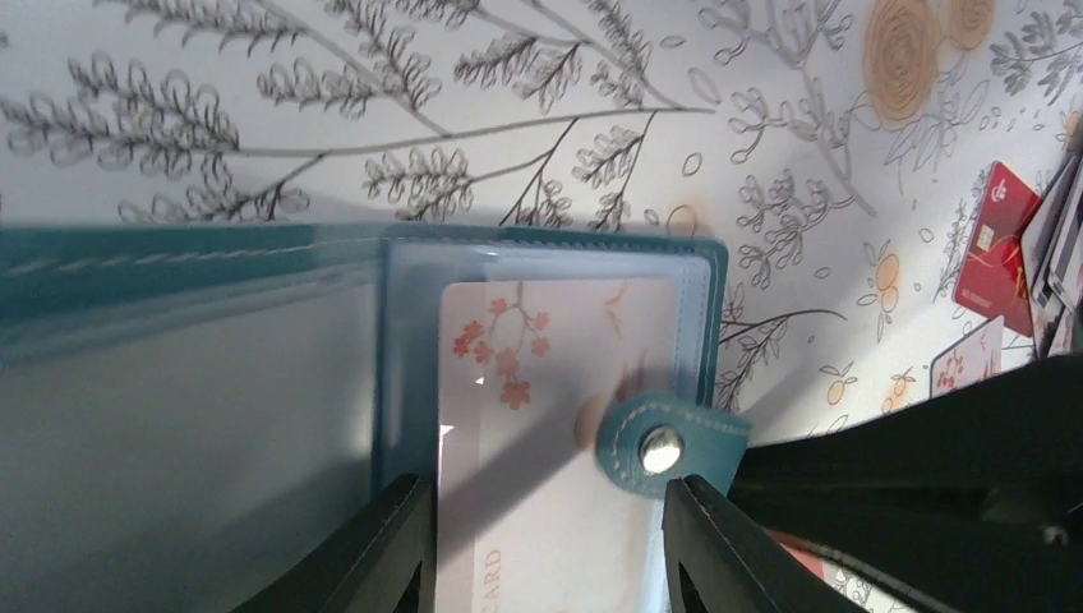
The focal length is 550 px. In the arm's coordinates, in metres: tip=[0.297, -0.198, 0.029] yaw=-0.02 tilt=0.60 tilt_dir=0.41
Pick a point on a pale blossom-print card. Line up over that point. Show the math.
Pale blossom-print card: pixel (558, 348)
Where the gripper would land: (507, 463)
Gap right in the picture ≈ 0.012 m
Gap up in the picture ≈ 0.022 m
Picture right, in the arm's axes = (cos(yaw), sin(yaw)) = (cos(-0.02), sin(-0.02)) = (1.000, -0.020)
Picture up, in the arm's axes = (-sin(yaw), cos(yaw)) = (0.020, 1.000)
Move = gap right × picture right + gap up × picture up = 0.012 × (1.000, -0.020) + 0.022 × (0.020, 1.000) = (0.012, 0.022) m
New position = tip + move = (0.297, -0.198) + (0.012, 0.022) = (0.309, -0.176) m
Length of the move = √(0.012² + 0.022²) = 0.025 m
Lined up already (within 0.02 m)? 0.025 ≥ 0.02, so no
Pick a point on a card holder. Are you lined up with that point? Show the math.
Card holder: pixel (220, 360)
Where the gripper would land: (507, 463)
Gap right in the picture ≈ -0.047 m
Gap up in the picture ≈ 0.028 m
Picture right, in the arm's axes = (cos(yaw), sin(yaw)) = (cos(-0.02), sin(-0.02)) = (1.000, -0.020)
Picture up, in the arm's axes = (-sin(yaw), cos(yaw)) = (0.020, 1.000)
Move = gap right × picture right + gap up × picture up = -0.047 × (1.000, -0.020) + 0.028 × (0.020, 1.000) = (-0.046, 0.029) m
New position = tip + move = (0.297, -0.198) + (-0.046, 0.029) = (0.251, -0.169) m
Length of the move = √((-0.046)² + 0.029²) = 0.054 m
Lined up (within 0.02 m)? 0.054 ≥ 0.02, so no
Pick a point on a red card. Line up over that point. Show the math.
Red card: pixel (990, 287)
Where the gripper would land: (507, 463)
Gap right in the picture ≈ 0.216 m
Gap up in the picture ≈ 0.013 m
Picture right, in the arm's axes = (cos(yaw), sin(yaw)) = (cos(-0.02), sin(-0.02)) = (1.000, -0.020)
Picture up, in the arm's axes = (-sin(yaw), cos(yaw)) = (0.020, 1.000)
Move = gap right × picture right + gap up × picture up = 0.216 × (1.000, -0.020) + 0.013 × (0.020, 1.000) = (0.216, 0.009) m
New position = tip + move = (0.297, -0.198) + (0.216, 0.009) = (0.513, -0.189) m
Length of the move = √(0.216² + 0.009²) = 0.216 m
Lined up already (within 0.02 m)? 0.216 ≥ 0.02, so no
